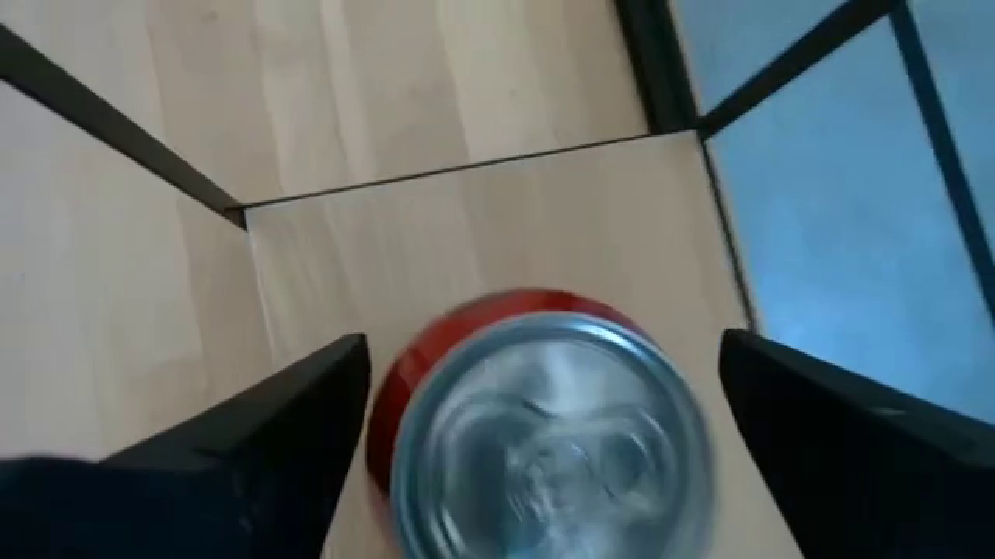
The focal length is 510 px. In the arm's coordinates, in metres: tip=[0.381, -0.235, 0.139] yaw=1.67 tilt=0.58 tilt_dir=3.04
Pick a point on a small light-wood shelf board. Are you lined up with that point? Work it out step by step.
Small light-wood shelf board: at (588, 222)
Where the gripper would land: (480, 376)
Gap right in the image: about 0.040 m
Gap up in the image: about 0.063 m
Image right, in the arm's axes = (cos(yaw), sin(yaw)) = (cos(1.67), sin(1.67)) = (-0.099, 0.995)
Image up, in the arm's axes = (-sin(yaw), cos(yaw)) = (-0.995, -0.099)
Move = gap right * image right + gap up * image up = 0.040 * (-0.099, 0.995) + 0.063 * (-0.995, -0.099) = (-0.067, 0.034) m
Target = tip + move = (0.381, -0.235) + (-0.067, 0.034) = (0.314, -0.201) m
Length of the move = sqrt((-0.067)^2 + 0.034^2) = 0.075 m
Lined up (within 0.02 m)? 0.075 >= 0.02, so no
